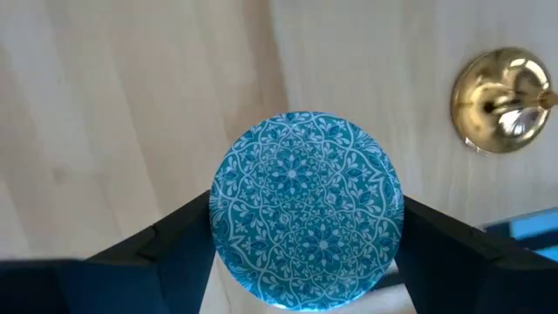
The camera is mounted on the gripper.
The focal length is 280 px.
Pixel (357, 87) or the round light blue patterned holder at (307, 209), farther from camera?
Pixel (357, 87).
For the log: distance between pixel (357, 87) and the round light blue patterned holder at (307, 209)?
4.3 inches.
distance from camera to pixel (308, 38)?
6.4 inches.
